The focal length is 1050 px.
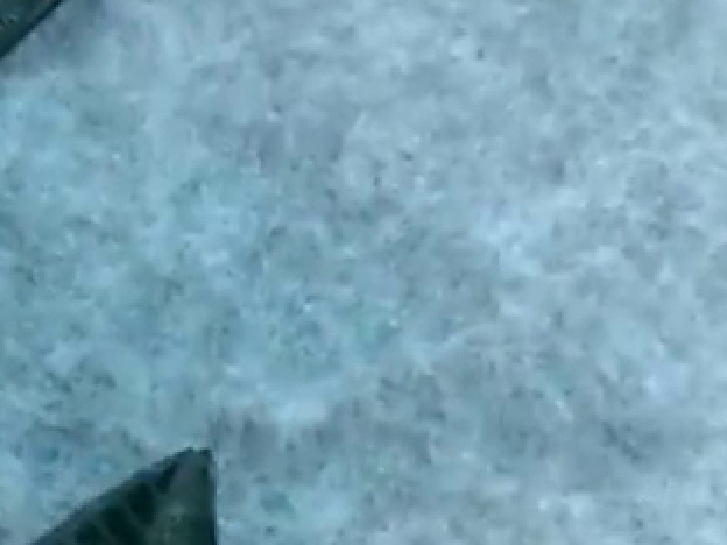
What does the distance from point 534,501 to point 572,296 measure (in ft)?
0.083

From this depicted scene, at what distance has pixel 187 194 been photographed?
0.124 m

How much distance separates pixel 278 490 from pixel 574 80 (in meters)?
0.061

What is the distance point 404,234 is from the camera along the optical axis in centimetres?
12.7

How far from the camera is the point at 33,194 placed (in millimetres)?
122

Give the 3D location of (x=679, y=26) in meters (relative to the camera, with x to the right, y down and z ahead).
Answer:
(0.038, -0.030, 0.131)

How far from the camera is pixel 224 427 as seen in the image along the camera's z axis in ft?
0.409

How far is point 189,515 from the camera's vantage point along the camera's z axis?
108 millimetres

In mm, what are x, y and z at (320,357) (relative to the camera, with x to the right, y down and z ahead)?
(-5, 10, 126)

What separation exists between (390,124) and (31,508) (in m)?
0.063

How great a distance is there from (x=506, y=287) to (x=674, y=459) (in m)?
0.029

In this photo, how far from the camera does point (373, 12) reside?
12.8 centimetres

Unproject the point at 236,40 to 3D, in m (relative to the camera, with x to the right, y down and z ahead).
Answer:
(-0.015, -0.028, 0.126)

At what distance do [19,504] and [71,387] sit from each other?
0.015 m

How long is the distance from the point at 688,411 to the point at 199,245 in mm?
62

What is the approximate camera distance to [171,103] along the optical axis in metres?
0.124

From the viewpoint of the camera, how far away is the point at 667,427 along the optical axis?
0.130 metres

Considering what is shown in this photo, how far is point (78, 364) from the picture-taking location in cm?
12.3
